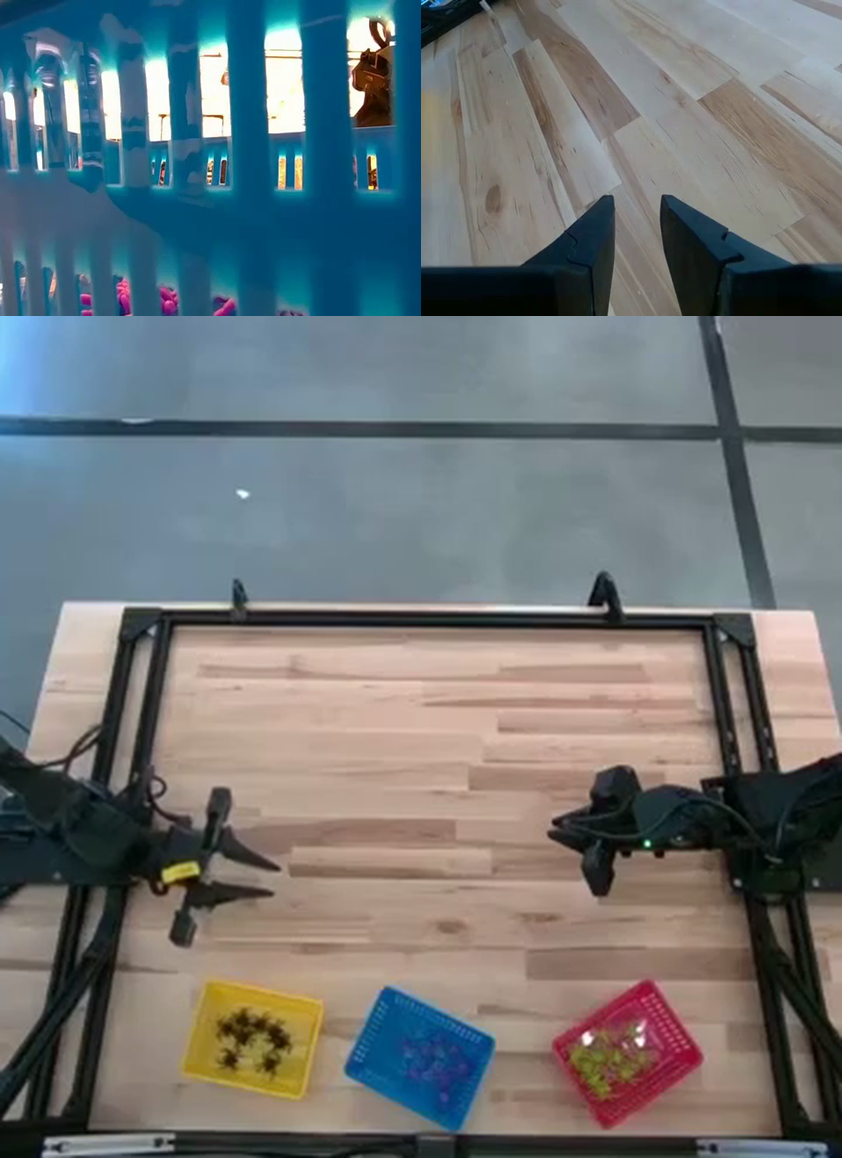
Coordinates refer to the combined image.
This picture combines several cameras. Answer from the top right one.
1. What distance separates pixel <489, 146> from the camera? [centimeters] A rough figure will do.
29 cm
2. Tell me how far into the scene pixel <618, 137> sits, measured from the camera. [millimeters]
247 mm
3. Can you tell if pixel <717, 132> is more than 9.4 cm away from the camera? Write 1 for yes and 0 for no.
1
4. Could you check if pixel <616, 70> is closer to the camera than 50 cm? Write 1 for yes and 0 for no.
1
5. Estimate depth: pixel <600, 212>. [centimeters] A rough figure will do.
9 cm
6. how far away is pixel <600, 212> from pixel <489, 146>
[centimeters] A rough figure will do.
25 cm
